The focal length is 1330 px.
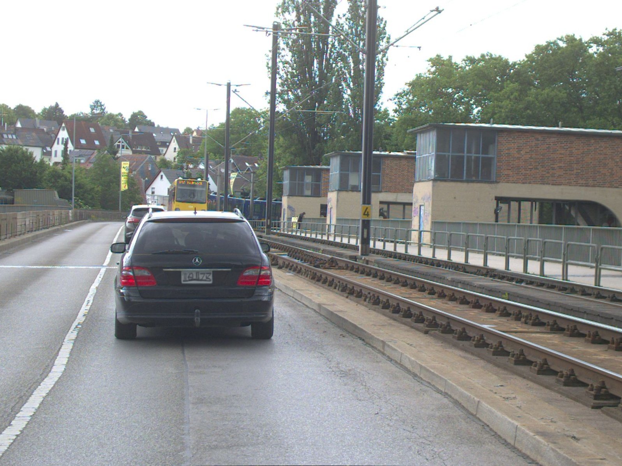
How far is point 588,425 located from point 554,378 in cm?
216

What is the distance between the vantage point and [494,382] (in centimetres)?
1077

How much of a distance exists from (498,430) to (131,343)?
20.7ft

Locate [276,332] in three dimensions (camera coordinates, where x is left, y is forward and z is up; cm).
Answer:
(38, 1457, -109)

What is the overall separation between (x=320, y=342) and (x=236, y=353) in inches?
60.0

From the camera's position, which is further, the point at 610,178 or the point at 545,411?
the point at 610,178

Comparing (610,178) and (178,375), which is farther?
(610,178)

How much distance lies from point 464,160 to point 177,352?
150ft

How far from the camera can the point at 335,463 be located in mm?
8054

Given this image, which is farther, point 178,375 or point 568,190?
point 568,190

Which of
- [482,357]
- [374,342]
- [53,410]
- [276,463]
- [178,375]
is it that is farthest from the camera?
[374,342]

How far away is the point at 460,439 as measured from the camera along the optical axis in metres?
8.89

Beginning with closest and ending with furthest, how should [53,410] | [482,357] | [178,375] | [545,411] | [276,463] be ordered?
[276,463] < [545,411] < [53,410] < [178,375] < [482,357]

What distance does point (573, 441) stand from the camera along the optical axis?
8.09 metres

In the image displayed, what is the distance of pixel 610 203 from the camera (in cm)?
6126

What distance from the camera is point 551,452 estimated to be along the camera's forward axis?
7.62 m

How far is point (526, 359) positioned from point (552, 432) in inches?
158

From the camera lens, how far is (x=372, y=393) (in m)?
11.2

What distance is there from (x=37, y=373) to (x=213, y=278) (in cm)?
233

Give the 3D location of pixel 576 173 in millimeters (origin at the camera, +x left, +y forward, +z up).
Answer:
(-11819, 59414, 2628)

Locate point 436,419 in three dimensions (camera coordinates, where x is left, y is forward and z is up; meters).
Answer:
(-0.92, 9.74, -1.35)

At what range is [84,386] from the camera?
11.2 m

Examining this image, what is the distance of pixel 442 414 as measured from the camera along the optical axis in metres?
9.86
